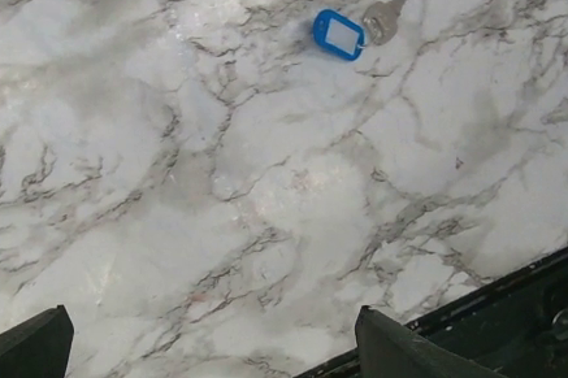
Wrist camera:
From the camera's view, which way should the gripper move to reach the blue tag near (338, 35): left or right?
Right
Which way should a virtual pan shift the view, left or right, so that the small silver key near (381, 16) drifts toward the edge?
Left
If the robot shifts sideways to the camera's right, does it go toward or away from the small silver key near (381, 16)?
Toward
